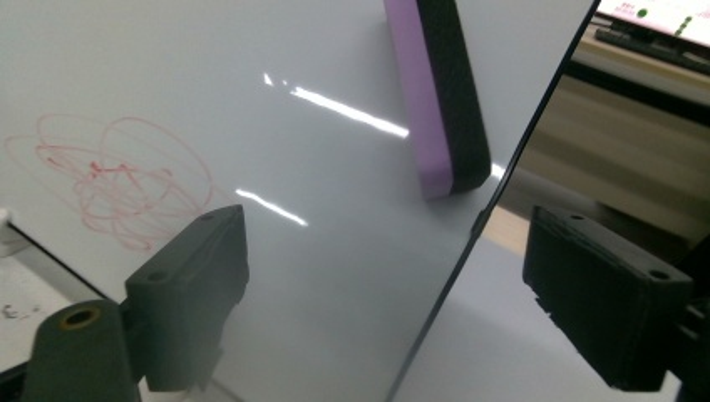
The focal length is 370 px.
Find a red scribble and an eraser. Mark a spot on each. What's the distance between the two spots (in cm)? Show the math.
Red scribble: at (136, 186), depth ~ 22.4 cm
Eraser: at (447, 131), depth ~ 14.5 cm
Offset in the image plane ~ 17.3 cm
Depth offset = 22.4 - 14.5 = 7.9 cm
Total distance = sqrt(offset in the image plane**2 + depth offset**2) = sqrt(17.3**2 + 7.9**2) = 19.0 cm
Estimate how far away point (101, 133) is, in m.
0.24
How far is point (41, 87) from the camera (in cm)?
25.2
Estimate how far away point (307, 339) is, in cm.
18.8
